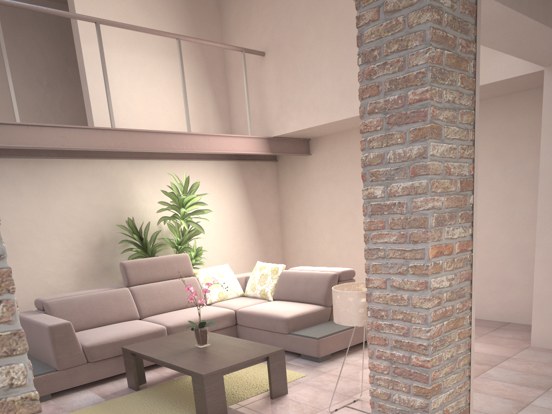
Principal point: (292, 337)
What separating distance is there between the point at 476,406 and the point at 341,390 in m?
0.95

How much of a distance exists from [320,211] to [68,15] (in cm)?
357

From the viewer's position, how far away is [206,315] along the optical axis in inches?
189

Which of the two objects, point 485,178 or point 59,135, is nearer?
point 59,135

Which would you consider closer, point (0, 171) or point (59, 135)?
point (59, 135)

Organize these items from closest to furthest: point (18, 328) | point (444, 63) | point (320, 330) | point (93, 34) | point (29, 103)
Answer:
point (18, 328) → point (444, 63) → point (320, 330) → point (93, 34) → point (29, 103)

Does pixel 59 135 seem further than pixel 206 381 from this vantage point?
Yes

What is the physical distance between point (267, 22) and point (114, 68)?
73.6 inches

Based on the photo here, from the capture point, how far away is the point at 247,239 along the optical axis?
7.02m

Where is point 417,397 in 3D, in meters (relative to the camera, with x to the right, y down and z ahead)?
(0.66, 0.31, 2.57)

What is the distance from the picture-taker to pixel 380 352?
2.67 metres

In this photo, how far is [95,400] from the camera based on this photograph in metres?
3.81

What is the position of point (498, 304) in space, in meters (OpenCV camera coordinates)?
(2.20, -0.35, 5.23)

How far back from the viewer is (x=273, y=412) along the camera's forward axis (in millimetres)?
3313

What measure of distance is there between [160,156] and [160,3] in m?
1.78

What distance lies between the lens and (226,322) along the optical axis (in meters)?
4.94

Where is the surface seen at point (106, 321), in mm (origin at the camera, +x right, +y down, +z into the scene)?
(-1762, -152, 4627)

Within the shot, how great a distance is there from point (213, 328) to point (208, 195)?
8.09ft

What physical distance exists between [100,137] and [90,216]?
1.02 metres

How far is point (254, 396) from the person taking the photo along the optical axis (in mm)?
3635

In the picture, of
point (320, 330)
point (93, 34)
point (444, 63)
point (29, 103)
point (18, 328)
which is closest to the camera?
point (18, 328)

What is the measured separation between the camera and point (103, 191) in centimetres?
556

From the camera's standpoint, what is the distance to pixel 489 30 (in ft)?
9.29
